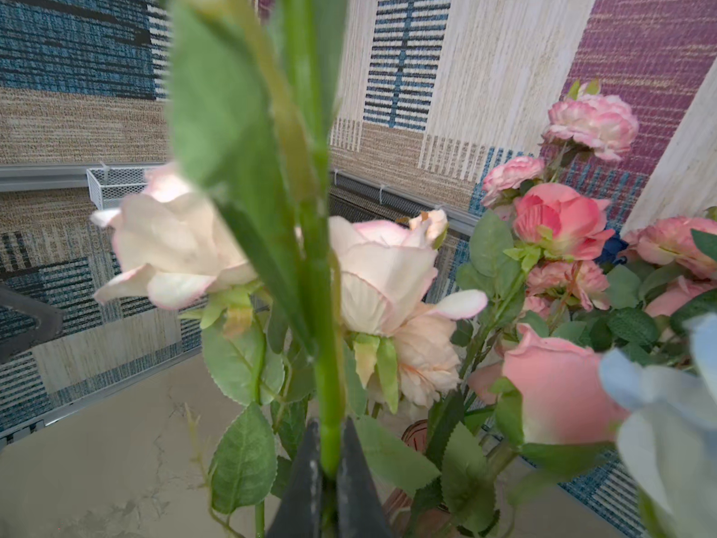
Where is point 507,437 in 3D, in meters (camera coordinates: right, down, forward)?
(0.073, 0.078, 0.161)

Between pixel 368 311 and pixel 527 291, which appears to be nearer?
pixel 368 311

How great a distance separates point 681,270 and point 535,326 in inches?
4.99

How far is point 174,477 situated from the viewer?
0.465 metres

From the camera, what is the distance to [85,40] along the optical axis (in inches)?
15.99

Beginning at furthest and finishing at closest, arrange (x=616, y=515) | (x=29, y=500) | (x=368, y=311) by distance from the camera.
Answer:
(x=616, y=515) → (x=29, y=500) → (x=368, y=311)

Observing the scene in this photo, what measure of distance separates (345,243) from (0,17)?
0.570 metres

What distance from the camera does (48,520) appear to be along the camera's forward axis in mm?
387

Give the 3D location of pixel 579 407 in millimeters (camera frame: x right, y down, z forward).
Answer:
(94, 56, 143)

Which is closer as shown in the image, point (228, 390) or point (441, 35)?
point (228, 390)

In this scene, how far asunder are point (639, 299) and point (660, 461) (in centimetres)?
31.9

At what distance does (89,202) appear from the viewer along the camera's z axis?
0.482 metres

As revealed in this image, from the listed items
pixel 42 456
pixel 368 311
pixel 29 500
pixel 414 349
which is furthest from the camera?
pixel 42 456

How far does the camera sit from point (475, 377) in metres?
0.345

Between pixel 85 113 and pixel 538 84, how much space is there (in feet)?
2.280

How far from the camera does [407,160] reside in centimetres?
64.7

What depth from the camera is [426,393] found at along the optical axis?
0.599ft

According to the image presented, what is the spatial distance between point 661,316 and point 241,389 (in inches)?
13.97

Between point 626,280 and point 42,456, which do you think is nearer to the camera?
point 626,280

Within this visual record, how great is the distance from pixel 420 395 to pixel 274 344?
0.088 metres

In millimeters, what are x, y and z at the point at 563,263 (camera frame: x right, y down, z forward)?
(202, -6, 328)

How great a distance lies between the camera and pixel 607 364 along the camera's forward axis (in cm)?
9.5

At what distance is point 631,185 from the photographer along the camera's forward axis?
453mm
